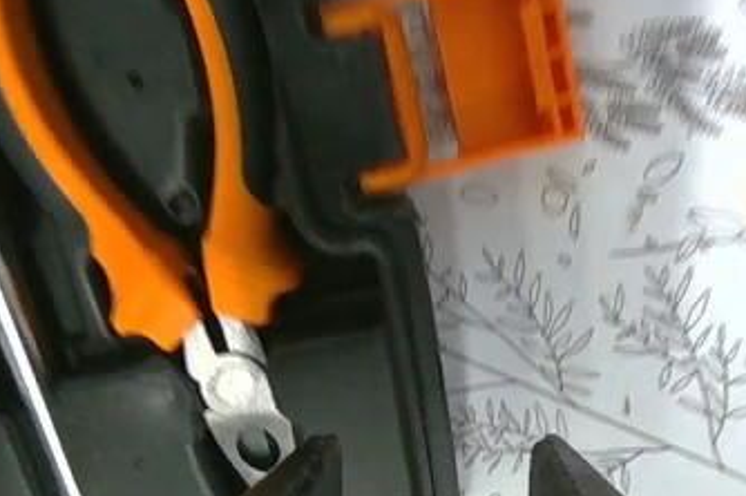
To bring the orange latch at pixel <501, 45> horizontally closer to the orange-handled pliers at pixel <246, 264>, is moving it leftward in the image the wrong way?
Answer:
no
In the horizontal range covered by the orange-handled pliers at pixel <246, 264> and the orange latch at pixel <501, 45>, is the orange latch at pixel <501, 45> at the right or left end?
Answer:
right
